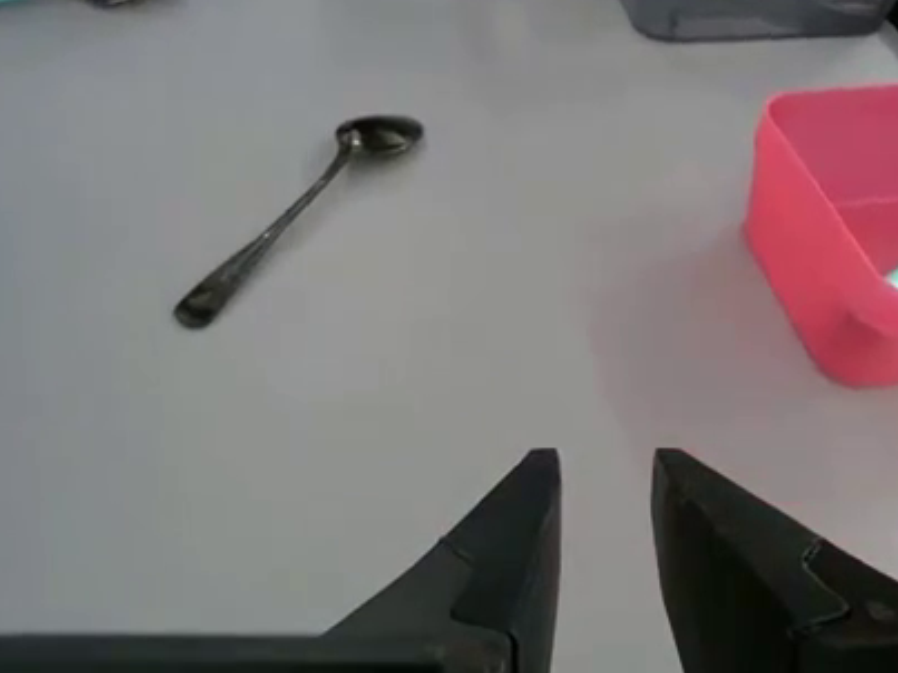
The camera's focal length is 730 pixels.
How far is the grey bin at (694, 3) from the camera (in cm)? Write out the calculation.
Actual size ≈ 17.6 cm
Edges: (622, 3), (892, 3)
Size in pixels = 892 − 622 = 270 px
Depth = focal length × actual size / size in pixels = 730 × 17.6 / 270 = 47.6 cm
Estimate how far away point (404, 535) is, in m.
0.253
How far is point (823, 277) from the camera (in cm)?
28.9
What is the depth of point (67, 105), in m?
0.386
